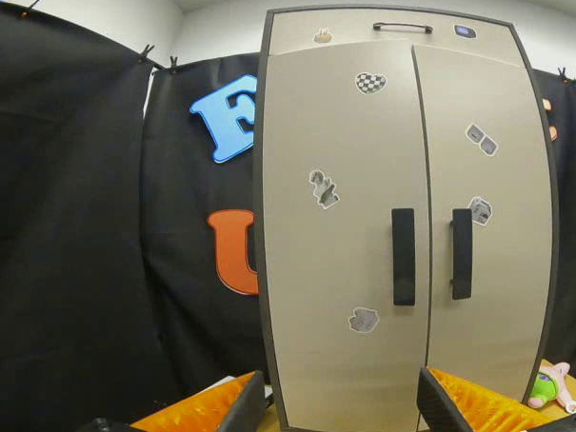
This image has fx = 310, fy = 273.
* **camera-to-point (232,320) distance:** 96 centimetres
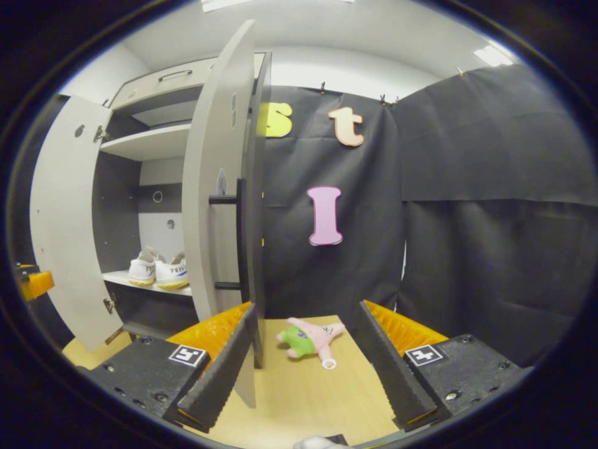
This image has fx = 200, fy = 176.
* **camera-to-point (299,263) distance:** 96 centimetres
